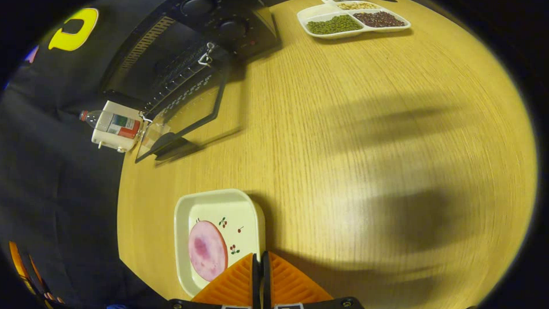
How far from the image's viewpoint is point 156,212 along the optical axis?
0.285 meters

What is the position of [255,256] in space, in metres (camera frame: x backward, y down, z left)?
(-0.122, 0.088, 0.013)

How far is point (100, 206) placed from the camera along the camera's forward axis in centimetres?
69.5

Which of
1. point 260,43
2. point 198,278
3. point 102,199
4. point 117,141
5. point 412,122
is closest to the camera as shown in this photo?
point 412,122

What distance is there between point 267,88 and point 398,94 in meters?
0.156

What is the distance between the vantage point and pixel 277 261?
0.378ft

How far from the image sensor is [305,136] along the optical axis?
176 mm

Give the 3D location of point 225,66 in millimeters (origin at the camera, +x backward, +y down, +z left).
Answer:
(-229, -142, 64)

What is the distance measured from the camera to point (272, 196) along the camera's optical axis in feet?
0.567

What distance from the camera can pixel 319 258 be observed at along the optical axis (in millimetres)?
128

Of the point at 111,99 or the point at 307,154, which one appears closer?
the point at 307,154

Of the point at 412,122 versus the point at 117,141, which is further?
the point at 117,141

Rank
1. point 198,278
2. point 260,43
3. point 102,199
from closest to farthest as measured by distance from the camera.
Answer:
1. point 198,278
2. point 260,43
3. point 102,199

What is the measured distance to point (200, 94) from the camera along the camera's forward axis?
245 millimetres

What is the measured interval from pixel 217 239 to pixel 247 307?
0.410 ft

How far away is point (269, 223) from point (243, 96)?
190 mm

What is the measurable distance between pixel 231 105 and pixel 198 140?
0.263ft

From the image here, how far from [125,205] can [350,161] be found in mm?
609

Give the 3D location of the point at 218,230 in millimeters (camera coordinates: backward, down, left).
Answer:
(-174, 90, 59)

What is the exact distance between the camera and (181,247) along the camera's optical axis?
0.184 meters

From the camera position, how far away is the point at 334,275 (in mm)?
115

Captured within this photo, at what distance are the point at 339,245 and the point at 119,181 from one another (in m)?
1.252

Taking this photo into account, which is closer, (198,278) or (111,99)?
(198,278)
